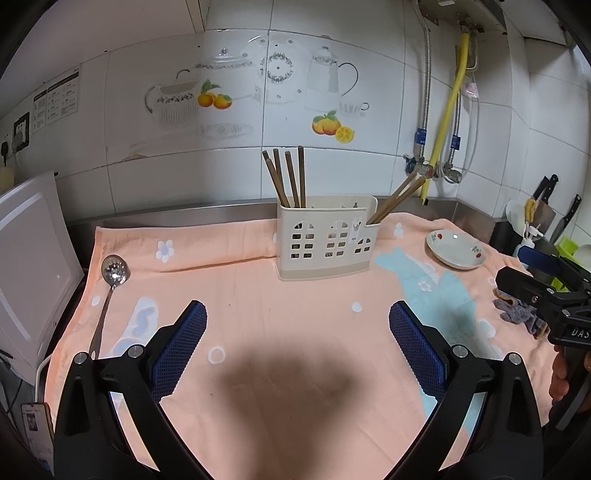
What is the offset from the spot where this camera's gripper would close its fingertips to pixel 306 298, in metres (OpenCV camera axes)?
(0.016, 0.066, 0.246)

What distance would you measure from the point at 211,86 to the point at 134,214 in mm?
286

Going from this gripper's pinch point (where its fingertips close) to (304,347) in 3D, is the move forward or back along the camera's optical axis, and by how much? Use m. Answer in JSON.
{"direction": "forward", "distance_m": 0.157}

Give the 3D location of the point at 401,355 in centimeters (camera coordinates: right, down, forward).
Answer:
(14.9, 16.8, 27.1)

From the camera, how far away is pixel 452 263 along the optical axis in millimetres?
454

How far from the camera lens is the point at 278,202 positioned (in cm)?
35.8

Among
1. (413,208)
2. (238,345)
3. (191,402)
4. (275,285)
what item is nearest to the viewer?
(191,402)

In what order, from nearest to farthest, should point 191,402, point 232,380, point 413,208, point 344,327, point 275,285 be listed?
point 191,402 < point 232,380 < point 344,327 < point 275,285 < point 413,208

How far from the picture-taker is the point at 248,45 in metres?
0.301

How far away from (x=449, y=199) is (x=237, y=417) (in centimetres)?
76.9

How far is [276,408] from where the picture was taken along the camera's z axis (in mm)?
203

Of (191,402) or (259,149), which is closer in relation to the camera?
(191,402)

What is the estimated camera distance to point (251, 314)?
0.334m

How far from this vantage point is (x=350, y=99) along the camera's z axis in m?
0.407

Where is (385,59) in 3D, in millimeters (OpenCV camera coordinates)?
(202, -412, 372)

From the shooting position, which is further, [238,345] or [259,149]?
[259,149]

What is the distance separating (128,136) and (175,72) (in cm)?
14.8

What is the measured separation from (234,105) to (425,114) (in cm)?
43.4

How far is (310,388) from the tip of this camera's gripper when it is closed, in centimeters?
17.8

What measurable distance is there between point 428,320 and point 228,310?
1.107 feet

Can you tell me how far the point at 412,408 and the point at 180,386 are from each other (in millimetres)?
286

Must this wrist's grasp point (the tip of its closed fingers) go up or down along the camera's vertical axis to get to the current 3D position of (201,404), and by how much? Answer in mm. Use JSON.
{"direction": "down", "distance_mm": 156}

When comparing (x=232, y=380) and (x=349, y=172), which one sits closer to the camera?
(x=232, y=380)

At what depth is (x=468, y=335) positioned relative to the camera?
0.287 meters

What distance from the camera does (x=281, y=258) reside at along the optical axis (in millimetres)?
397

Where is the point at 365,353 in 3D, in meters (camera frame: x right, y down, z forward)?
(0.094, 0.160, 0.278)

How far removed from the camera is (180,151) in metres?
0.367
